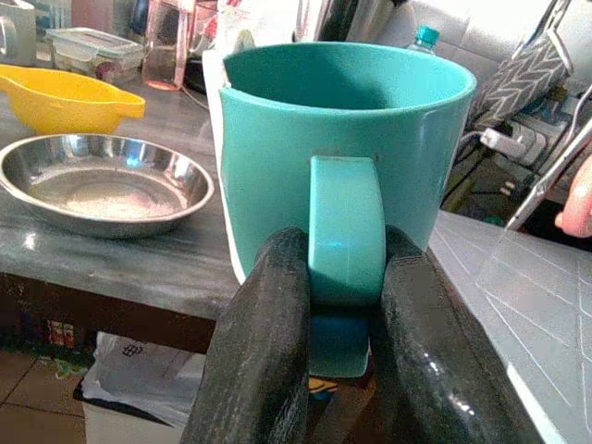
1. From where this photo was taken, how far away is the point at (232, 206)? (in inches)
It's about 4.7 inches away.
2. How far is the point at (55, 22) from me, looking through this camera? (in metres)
Somewhere near 0.633 metres.
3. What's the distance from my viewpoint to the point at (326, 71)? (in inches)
About 6.3 inches.
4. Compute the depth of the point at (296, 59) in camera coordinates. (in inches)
Maybe 6.1 inches.
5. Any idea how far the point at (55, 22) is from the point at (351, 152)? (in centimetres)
Close to 75.7 centimetres.
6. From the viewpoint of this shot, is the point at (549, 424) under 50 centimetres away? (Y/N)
Y.
